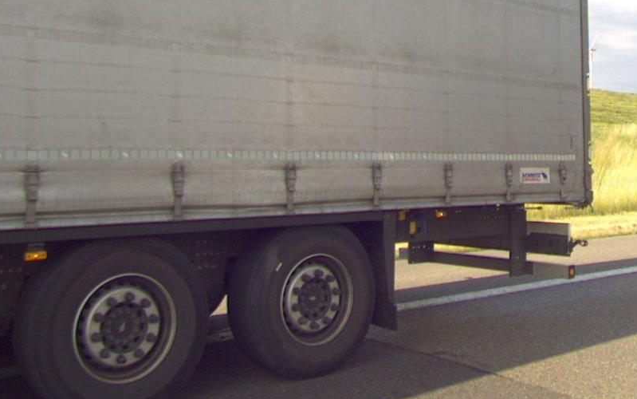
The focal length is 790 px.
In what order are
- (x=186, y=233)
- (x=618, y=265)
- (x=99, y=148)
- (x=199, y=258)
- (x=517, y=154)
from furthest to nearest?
(x=618, y=265) → (x=517, y=154) → (x=199, y=258) → (x=186, y=233) → (x=99, y=148)

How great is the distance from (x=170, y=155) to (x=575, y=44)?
12.9 feet

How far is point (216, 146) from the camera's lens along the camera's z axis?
15.6 feet

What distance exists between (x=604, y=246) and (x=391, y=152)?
7981 mm

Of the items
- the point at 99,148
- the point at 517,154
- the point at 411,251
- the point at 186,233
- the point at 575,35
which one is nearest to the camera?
the point at 99,148

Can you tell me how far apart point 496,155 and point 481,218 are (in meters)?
0.87

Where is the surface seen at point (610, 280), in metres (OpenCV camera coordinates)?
(3.40, 0.91, 9.04)

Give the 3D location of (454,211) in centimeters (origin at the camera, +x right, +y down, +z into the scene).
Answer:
(104, 9, 595)

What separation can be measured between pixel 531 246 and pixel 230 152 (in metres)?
3.62

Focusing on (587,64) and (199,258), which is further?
(587,64)

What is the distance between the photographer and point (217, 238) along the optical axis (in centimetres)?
526

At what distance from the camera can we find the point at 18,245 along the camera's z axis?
439cm

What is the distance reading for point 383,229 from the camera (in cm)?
588

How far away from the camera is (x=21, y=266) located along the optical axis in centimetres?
462

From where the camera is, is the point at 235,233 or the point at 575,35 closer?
the point at 235,233

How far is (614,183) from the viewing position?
24.3m

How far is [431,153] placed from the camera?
576 centimetres

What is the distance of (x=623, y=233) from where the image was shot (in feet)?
47.2

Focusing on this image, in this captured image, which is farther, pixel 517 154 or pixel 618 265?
pixel 618 265

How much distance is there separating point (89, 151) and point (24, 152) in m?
0.33

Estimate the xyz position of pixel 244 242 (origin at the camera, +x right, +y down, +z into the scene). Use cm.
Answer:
(-49, 27, 538)

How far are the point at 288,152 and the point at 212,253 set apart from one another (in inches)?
32.7

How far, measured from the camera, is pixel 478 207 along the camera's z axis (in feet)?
22.3
